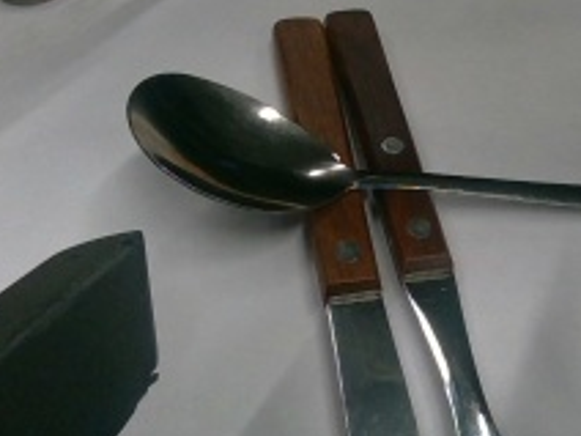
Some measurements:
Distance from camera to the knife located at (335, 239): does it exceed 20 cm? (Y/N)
N

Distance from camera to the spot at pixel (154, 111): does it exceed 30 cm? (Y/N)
N

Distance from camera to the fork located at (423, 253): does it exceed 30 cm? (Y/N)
N

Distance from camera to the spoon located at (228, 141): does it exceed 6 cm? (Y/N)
Y

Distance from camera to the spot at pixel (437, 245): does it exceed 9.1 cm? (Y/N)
Y

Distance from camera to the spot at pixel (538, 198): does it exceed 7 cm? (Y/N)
Y

